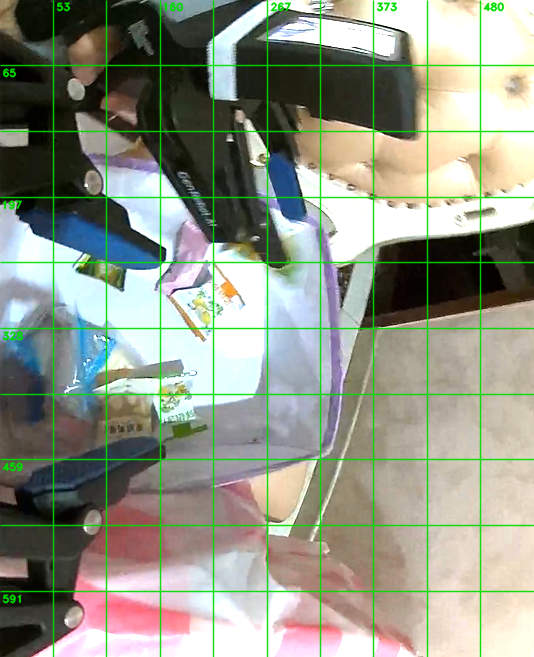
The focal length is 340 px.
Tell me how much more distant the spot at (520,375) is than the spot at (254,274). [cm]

31.7 centimetres

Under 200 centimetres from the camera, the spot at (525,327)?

yes

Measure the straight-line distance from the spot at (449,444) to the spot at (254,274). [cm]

71.6 centimetres

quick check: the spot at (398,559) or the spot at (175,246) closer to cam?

the spot at (175,246)

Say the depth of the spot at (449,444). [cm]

76.0 centimetres

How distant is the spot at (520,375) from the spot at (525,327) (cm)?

14.0 centimetres

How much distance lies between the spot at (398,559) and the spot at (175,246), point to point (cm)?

85.8 centimetres

